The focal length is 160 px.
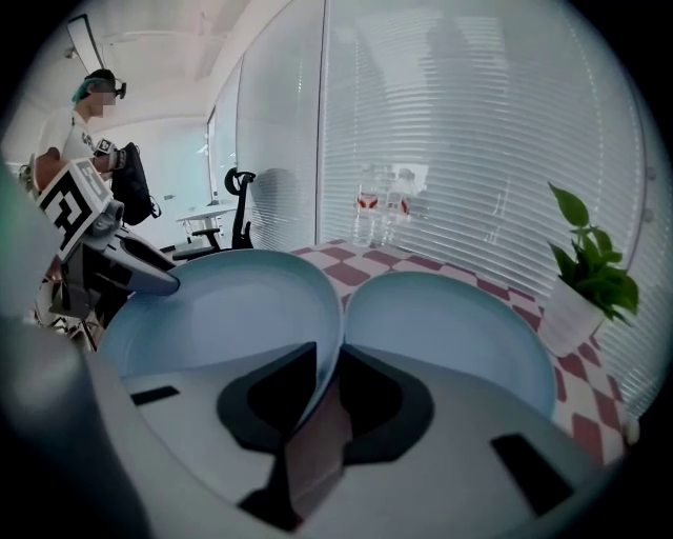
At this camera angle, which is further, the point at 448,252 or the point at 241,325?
the point at 448,252

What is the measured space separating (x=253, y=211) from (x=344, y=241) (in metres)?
1.00

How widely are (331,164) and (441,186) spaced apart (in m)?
0.41

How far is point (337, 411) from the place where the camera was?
105mm

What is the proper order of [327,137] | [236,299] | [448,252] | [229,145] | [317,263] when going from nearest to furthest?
[236,299] < [317,263] < [448,252] < [327,137] < [229,145]

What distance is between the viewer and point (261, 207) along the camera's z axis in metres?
1.05

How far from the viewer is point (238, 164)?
1.15 m

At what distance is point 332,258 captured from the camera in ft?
1.22

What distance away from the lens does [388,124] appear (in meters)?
0.37

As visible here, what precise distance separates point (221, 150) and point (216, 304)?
7.344 feet

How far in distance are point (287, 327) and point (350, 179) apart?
1.810 feet

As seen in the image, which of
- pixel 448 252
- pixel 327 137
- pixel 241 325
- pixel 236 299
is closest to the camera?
pixel 241 325

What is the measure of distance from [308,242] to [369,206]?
0.45 m

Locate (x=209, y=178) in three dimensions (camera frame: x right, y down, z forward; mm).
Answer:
(-2170, -1627, 2228)

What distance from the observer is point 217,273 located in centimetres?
20.1

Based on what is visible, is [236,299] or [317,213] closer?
[236,299]

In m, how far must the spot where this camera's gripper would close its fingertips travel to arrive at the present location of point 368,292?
0.11

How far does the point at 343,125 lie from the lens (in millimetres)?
466

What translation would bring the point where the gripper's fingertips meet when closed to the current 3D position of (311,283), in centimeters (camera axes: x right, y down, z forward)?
(-1.2, -3.7, 5.8)

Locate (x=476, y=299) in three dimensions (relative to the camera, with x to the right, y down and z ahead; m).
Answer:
(0.220, 0.046, 0.185)

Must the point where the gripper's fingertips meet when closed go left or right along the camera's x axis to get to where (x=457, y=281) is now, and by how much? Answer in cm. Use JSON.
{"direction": "right", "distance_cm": 20.6}

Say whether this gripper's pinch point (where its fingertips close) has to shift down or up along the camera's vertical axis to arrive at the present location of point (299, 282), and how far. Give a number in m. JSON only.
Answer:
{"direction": "up", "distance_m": 0.037}

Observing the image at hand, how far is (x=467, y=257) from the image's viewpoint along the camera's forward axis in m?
0.35

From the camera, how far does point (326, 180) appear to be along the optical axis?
60.4cm

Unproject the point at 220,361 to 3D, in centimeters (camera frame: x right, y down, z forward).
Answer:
(-11.1, 9.4, 12.8)

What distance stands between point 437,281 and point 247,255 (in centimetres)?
28.8

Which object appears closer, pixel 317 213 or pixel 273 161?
pixel 317 213
